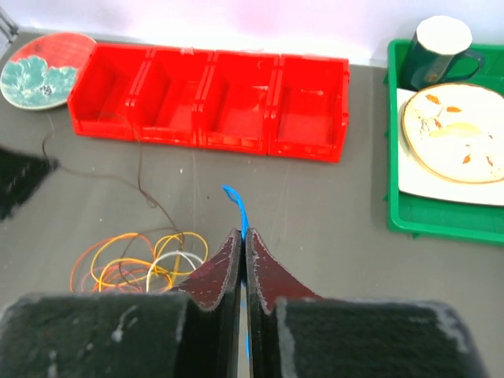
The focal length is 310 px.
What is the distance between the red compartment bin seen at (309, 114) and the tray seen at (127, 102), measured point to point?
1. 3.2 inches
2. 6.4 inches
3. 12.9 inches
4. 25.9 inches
3. 12.9 inches
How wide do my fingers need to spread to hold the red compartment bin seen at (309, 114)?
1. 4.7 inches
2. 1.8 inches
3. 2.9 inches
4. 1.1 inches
1. 4.7 inches
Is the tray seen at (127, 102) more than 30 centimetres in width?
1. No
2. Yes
1. No
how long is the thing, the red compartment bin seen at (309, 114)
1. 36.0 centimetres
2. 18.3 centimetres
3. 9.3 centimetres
2. 18.3 centimetres
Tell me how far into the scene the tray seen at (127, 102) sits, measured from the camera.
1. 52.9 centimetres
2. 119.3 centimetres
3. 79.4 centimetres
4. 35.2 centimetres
1. 52.9 centimetres
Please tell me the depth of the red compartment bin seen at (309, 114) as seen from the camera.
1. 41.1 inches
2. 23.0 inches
2. 23.0 inches
